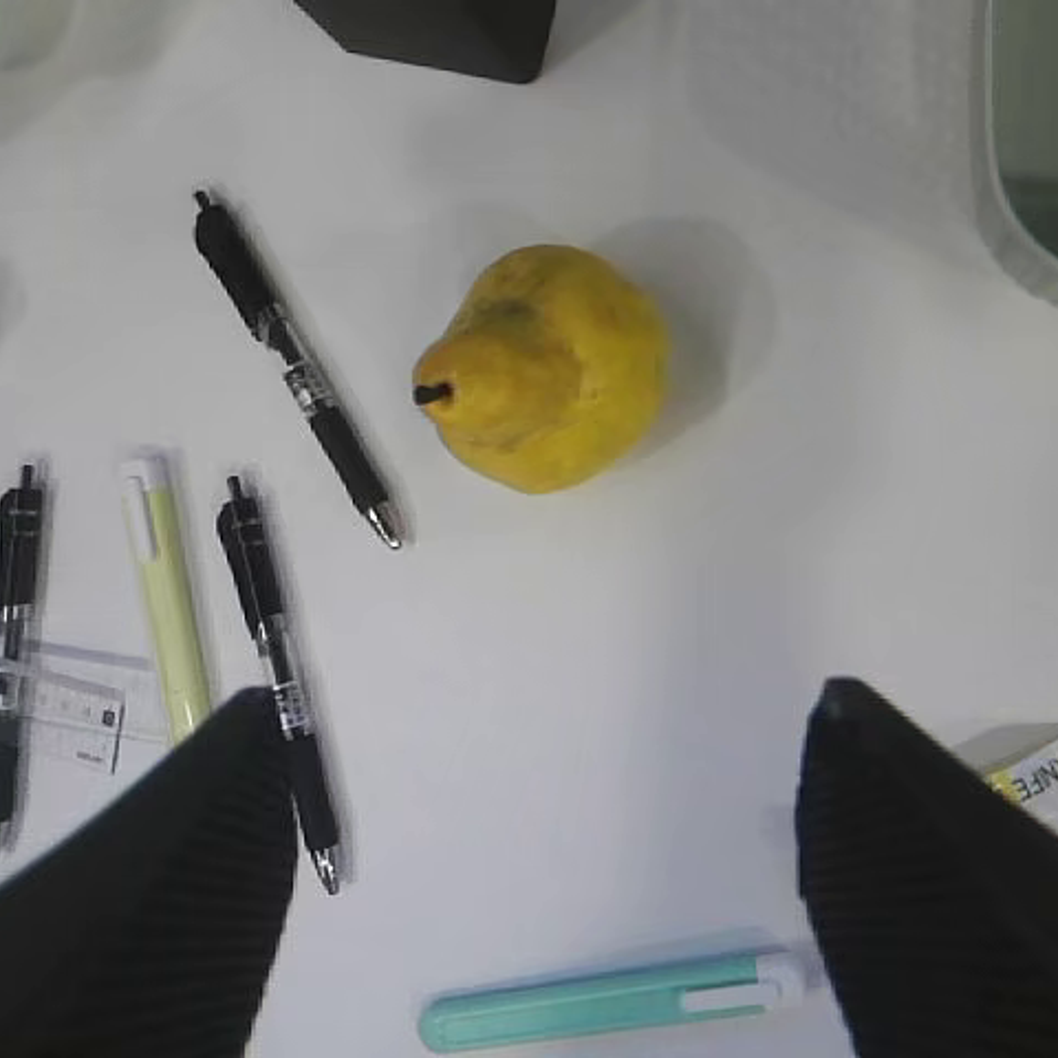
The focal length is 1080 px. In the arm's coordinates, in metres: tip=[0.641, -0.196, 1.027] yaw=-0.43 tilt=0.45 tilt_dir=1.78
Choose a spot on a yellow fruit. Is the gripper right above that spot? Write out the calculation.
Yellow fruit: at (541, 384)
Going straight down, the gripper lands at: (727, 519)
Error right in the image ≈ -0.043 m
Error up in the image ≈ 0.042 m
Image right, in the arm's axes = (cos(yaw), sin(yaw)) = (cos(-0.43), sin(-0.43)) = (0.909, -0.417)
Image up, in the arm's axes = (-sin(yaw), cos(yaw)) = (0.417, 0.909)
Move = error right × image right + error up × image up = -0.043 × (0.909, -0.417) + 0.042 × (0.417, 0.909) = (-0.022, 0.056) m
Target = tip + move = (0.641, -0.196) + (-0.022, 0.056) = (0.619, -0.140) m
Length of the move = √((-0.022)² + 0.056²) = 0.060 m
Lined up (within 0.02 m)? 0.060 ≥ 0.02, so no
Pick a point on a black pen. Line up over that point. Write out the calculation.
Black pen: at (223, 243)
Going straight down, the gripper lands at: (727, 519)
Error right in the image ≈ -0.178 m
Error up in the image ≈ 0.095 m
Image right, in the arm's axes = (cos(yaw), sin(yaw)) = (cos(-0.43), sin(-0.43)) = (0.909, -0.417)
Image up, in the arm's axes = (-sin(yaw), cos(yaw)) = (0.417, 0.909)
Move = error right × image right + error up × image up = -0.178 × (0.909, -0.417) + 0.095 × (0.417, 0.909) = (-0.122, 0.161) m
Target = tip + move = (0.641, -0.196) + (-0.122, 0.161) = (0.519, -0.035) m
Length of the move = √((-0.122)² + 0.161²) = 0.202 m
Lined up to begin with (within 0.02 m)? 0.202 ≥ 0.02, so no
